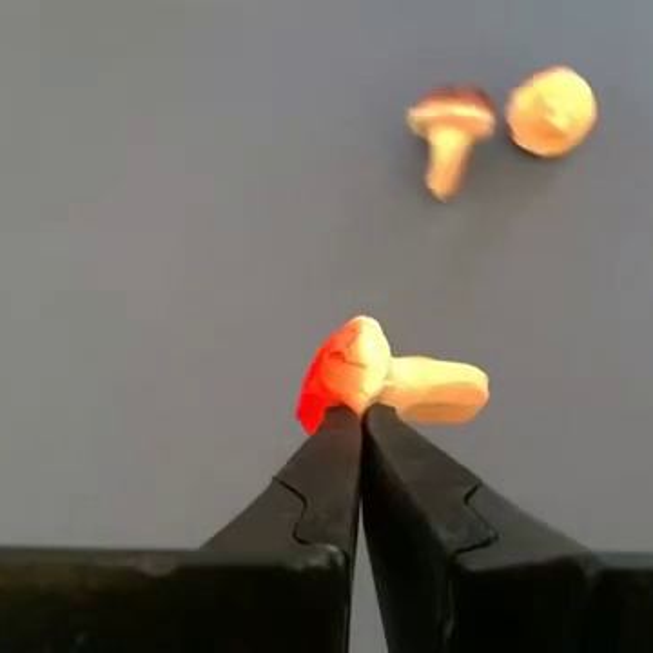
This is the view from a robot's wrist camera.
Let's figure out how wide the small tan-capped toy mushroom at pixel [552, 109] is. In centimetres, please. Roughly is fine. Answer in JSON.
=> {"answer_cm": 3}
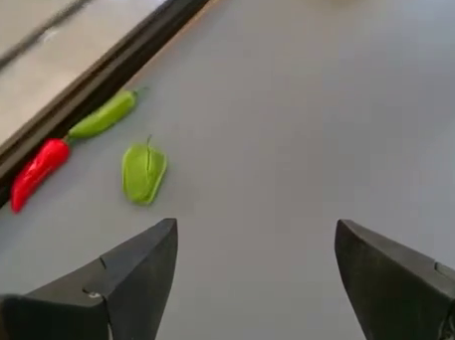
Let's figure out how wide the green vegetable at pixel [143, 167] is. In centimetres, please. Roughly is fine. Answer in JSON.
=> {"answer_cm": 3}
